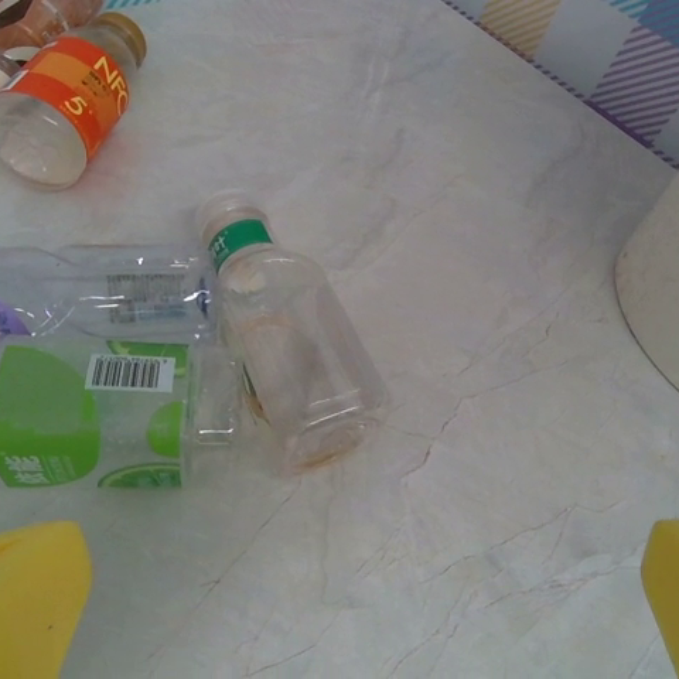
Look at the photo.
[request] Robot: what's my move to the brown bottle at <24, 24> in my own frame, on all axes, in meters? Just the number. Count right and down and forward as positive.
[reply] (-0.227, -0.102, 0.360)
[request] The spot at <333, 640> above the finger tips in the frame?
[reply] no
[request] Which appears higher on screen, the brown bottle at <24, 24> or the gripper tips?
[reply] the brown bottle at <24, 24>
